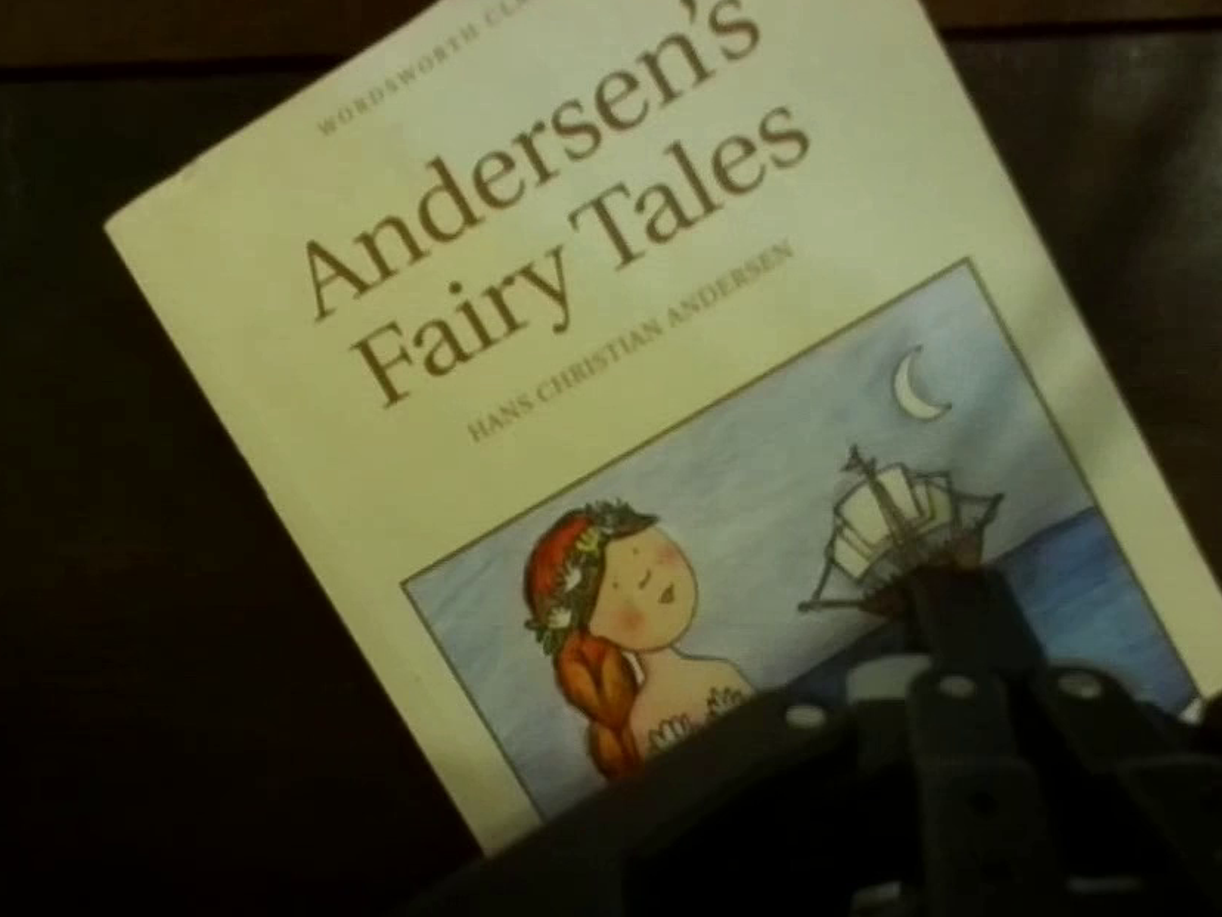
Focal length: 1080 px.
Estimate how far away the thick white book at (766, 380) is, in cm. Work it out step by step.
Physical size ≈ 13.6 cm
Edges: (335, 604), (1038, 241)
Size in pixels = √((1038 − 335)² + (604 − 241)²) = 791 px
Distance from the camera = focal length × physical size / size in pixels = 1080 × 13.6 / 791 = 18.6 cm
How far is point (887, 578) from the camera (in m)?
0.184
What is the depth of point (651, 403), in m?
0.183
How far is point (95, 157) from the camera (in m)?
0.188
